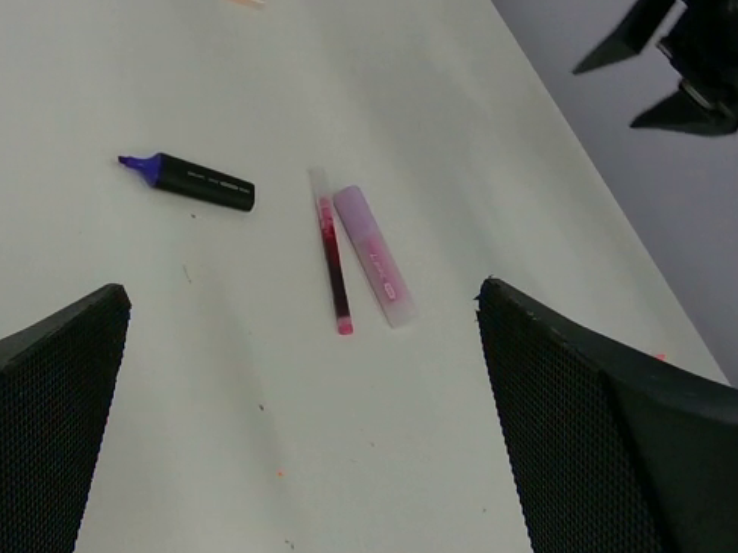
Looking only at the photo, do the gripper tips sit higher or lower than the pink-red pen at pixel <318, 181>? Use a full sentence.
The gripper tips are lower in the photo.
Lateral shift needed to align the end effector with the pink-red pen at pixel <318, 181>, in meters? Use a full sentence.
Taken left-right from the claw, the pink-red pen at pixel <318, 181> is located 0.013 m right.
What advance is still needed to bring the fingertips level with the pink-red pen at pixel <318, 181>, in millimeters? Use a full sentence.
Projected onto the approach axis, the distance from the fingertips to the pink-red pen at pixel <318, 181> comes to 259 mm.
